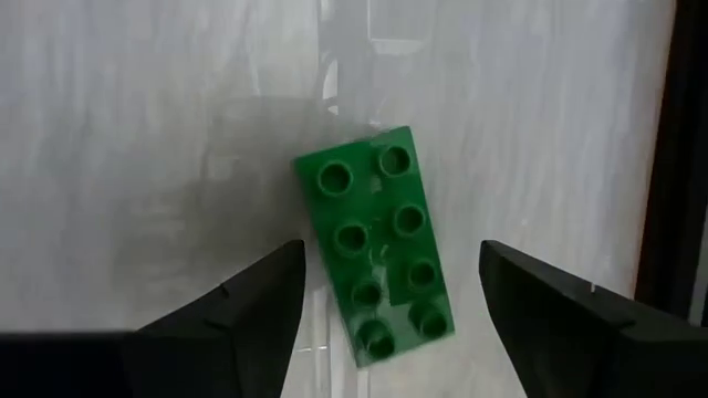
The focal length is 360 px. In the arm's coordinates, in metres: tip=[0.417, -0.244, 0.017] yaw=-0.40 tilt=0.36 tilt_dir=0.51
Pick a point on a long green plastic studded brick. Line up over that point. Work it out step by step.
Long green plastic studded brick: at (376, 245)
Where the gripper would land: (389, 260)
Offset right in the picture ≈ -0.006 m
Offset up in the picture ≈ 0.006 m
Picture right, in the arm's axes = (cos(yaw), sin(yaw)) = (cos(-0.40), sin(-0.40)) = (0.921, -0.389)
Picture up, in the arm's axes = (-sin(yaw), cos(yaw)) = (0.389, 0.921)
Move = offset right × picture right + offset up × picture up = -0.006 × (0.921, -0.389) + 0.006 × (0.389, 0.921) = (-0.003, 0.008) m
Goal = tip + move = (0.417, -0.244) + (-0.003, 0.008) = (0.414, -0.236) m
Distance to move = √((-0.003)² + 0.008²) = 0.009 m
Lined up before moving (within 0.02 m)? 0.009 < 0.02, so yes
